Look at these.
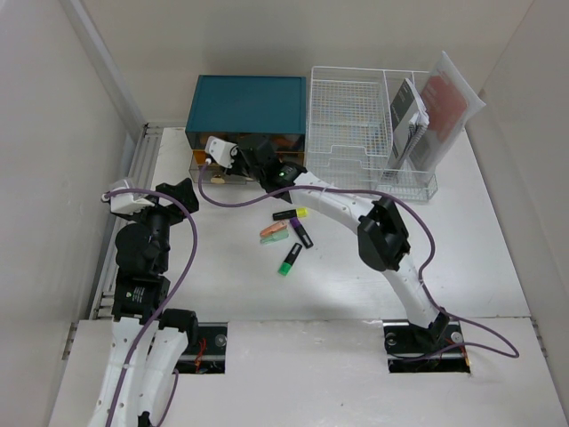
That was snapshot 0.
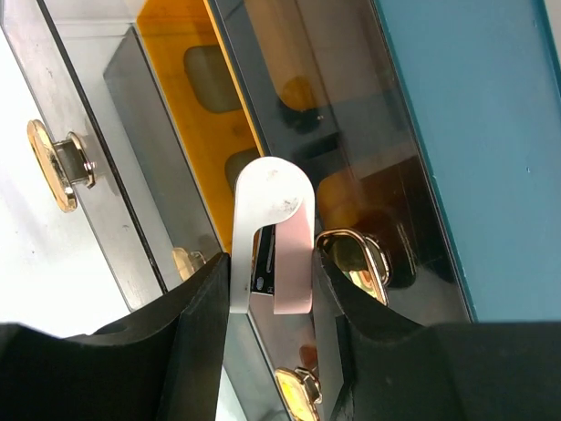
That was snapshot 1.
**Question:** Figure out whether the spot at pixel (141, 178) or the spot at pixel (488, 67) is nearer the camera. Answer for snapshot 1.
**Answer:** The spot at pixel (488, 67).

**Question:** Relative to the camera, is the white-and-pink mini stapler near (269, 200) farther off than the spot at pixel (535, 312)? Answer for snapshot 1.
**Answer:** No.

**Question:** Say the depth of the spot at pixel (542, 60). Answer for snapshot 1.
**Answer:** 9.5 in.

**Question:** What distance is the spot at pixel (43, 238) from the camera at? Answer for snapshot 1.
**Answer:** 9.6 in.

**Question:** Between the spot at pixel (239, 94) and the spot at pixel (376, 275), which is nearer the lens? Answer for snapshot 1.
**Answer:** The spot at pixel (376, 275).

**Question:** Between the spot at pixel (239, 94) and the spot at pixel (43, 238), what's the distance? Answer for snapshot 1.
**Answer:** 6.9 in.

